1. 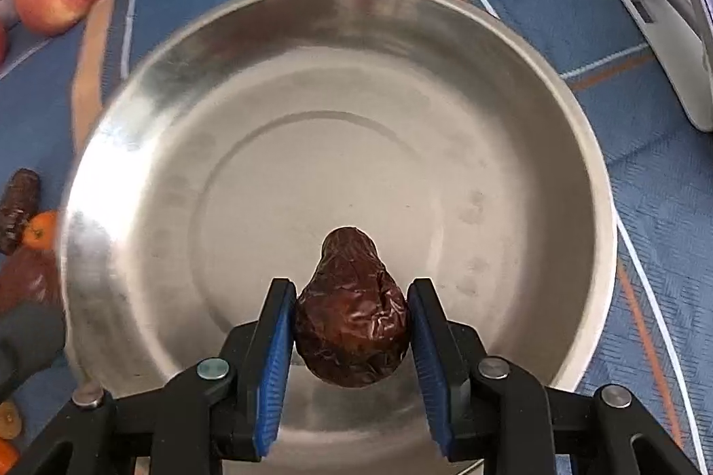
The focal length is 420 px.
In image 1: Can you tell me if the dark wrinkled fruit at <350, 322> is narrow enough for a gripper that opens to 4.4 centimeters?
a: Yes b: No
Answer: a
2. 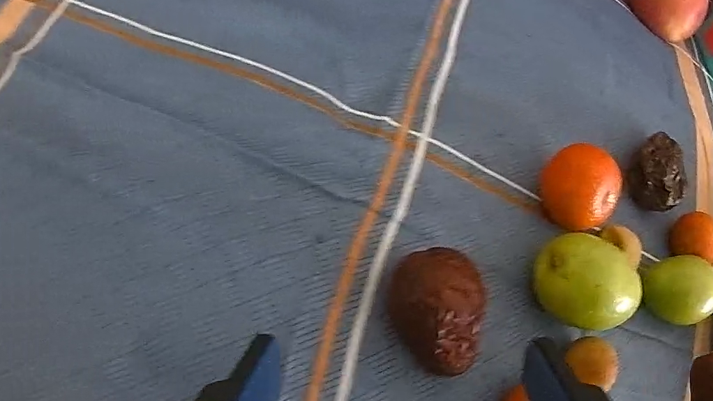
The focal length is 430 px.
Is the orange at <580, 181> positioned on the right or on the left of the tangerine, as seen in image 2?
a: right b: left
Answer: b
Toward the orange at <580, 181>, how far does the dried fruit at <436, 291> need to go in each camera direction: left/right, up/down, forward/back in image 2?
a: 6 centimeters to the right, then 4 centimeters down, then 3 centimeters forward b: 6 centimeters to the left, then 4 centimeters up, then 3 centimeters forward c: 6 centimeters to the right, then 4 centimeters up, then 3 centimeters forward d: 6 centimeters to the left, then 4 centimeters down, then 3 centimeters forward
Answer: c
